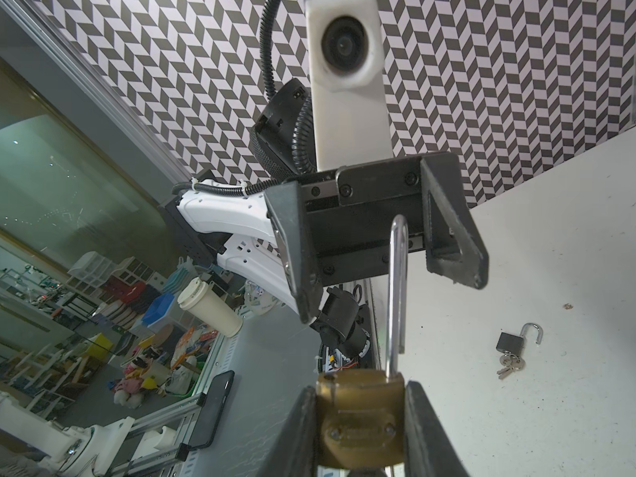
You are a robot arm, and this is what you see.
Input: closest to cam between the lock seen at (358, 416) and the spot at (324, 169)?
Output: the lock seen at (358, 416)
Input: How far does the spot at (594, 183) lie from the point of view of this shot?
Output: 0.468 metres
Input: Q: distance between the lock seen at (358, 416) and the spot at (313, 426)?
Output: 0.014 metres
Input: Judge whether the spot at (314, 355) lies more than 1 metre away from the camera.
Output: no
Input: The spot at (608, 351) — depth?
Output: 0.292 metres
Input: Tell me how far it is between the spot at (314, 355) and the spot at (551, 201).
Output: 0.603 metres
Input: Of the two, the spot at (551, 201) and the spot at (109, 449), which is closest to the camera?
Output: the spot at (551, 201)
Input: Estimate depth: the spot at (313, 426).
Output: 0.082 metres
